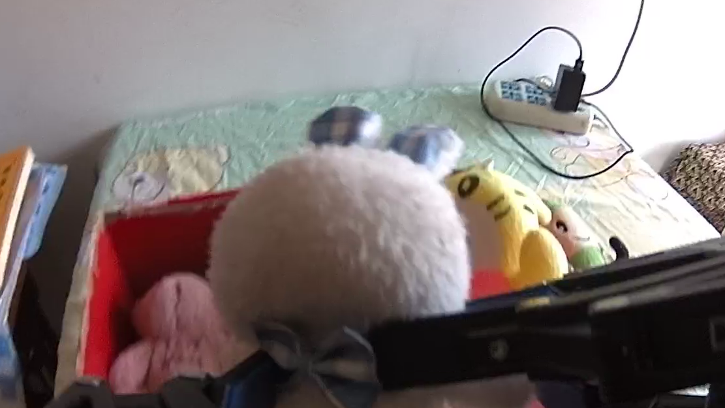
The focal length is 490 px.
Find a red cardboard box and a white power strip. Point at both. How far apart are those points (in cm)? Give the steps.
Red cardboard box: pixel (143, 243), depth: about 30.2 cm
White power strip: pixel (521, 102), depth: about 72.2 cm
Difference in the image plane: about 40.6 cm
Depth difference = 72.2 - 30.2 = 42.0 cm
Total distance = sqrt(difference in the image plane^2 + depth difference^2) = sqrt(40.6^2 + 42.0^2) = 58.4 cm
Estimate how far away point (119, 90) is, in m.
0.592
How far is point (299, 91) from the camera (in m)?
0.717
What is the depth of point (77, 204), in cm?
66.2
